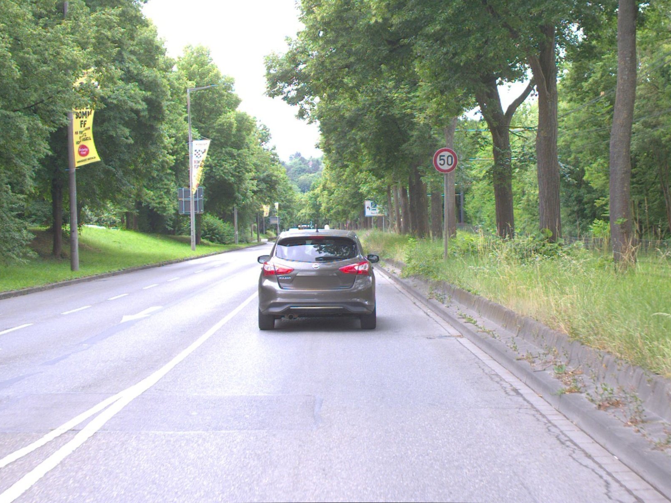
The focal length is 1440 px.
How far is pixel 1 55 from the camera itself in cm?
4027

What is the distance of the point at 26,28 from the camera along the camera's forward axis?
141ft

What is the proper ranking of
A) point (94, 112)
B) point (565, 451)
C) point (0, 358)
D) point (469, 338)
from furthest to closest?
point (94, 112)
point (469, 338)
point (0, 358)
point (565, 451)

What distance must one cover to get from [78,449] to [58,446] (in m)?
0.26

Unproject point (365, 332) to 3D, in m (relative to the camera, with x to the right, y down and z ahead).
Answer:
(0.45, 1.19, 21.28)

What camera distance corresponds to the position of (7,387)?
13.8 meters

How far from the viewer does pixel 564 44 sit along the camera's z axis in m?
28.8

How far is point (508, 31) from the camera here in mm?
29882

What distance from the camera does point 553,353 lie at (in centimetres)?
1541

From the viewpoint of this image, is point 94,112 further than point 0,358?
Yes

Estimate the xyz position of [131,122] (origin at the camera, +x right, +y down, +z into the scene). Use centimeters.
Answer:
(-825, -520, 5813)

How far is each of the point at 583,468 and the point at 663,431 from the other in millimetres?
750

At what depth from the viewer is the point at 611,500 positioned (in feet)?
26.9

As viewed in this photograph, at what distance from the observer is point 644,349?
11.3m

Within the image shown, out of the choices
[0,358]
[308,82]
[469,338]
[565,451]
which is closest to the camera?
[565,451]

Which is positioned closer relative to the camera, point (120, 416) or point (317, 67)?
point (120, 416)

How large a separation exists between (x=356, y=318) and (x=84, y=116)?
108ft

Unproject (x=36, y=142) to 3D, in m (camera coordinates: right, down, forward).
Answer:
(-9.83, -3.56, 47.40)

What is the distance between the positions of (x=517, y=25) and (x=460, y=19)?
170 cm

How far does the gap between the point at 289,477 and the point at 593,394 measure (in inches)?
152

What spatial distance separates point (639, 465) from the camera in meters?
8.99

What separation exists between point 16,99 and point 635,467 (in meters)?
36.9

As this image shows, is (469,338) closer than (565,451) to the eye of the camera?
No
